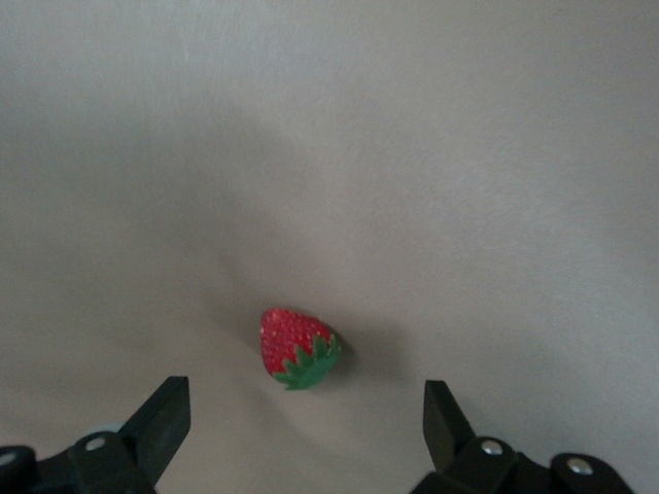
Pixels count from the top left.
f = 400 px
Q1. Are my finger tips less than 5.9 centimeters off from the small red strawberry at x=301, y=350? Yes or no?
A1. yes

